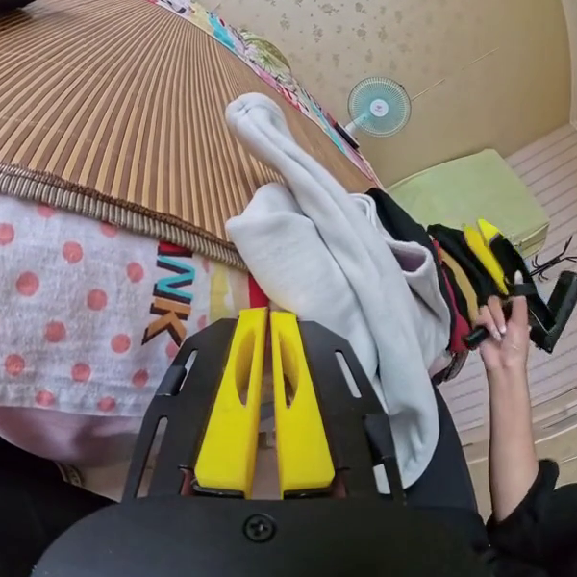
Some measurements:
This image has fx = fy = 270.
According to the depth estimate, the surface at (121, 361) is 111mm from the camera.
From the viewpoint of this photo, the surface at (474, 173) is 1932mm away.
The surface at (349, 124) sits 1523mm from the camera.
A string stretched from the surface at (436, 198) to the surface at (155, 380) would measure 2468mm.
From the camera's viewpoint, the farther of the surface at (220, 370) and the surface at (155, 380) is the surface at (155, 380).
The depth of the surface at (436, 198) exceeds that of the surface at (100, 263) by 1946mm.
